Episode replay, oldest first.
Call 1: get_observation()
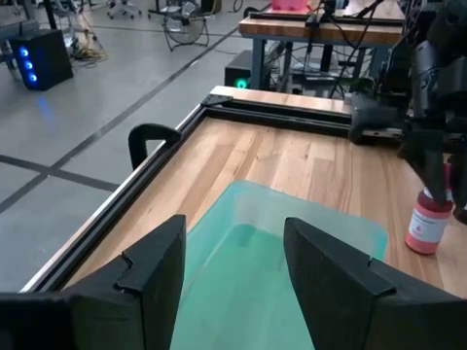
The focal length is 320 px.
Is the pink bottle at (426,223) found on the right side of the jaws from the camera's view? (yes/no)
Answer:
yes
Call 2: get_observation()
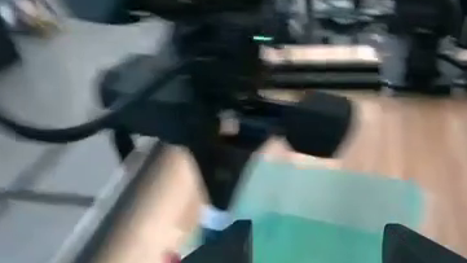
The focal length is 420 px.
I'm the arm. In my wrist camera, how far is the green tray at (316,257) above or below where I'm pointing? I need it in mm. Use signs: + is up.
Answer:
-172
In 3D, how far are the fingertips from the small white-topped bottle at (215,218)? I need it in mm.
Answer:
246
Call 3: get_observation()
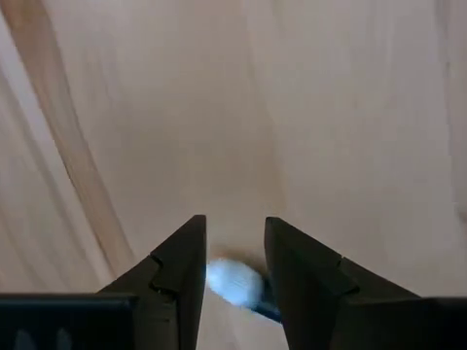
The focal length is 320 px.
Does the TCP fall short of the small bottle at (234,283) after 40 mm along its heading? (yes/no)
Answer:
no
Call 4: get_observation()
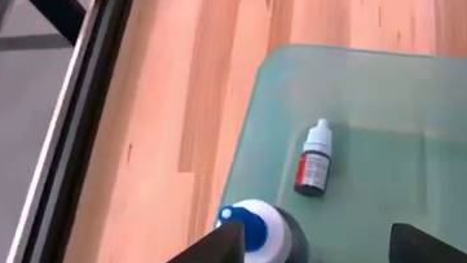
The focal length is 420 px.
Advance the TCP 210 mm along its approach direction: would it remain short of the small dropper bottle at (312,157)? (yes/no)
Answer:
no
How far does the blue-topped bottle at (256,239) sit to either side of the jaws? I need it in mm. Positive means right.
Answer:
-21
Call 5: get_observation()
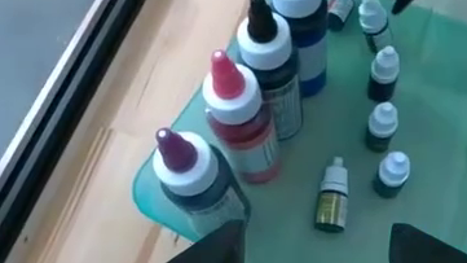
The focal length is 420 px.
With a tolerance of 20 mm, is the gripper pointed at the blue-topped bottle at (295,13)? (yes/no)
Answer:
no
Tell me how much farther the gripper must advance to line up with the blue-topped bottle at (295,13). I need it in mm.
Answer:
151
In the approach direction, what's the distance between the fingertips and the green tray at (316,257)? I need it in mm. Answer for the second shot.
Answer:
277
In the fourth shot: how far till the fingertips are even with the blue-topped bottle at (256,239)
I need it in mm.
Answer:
37
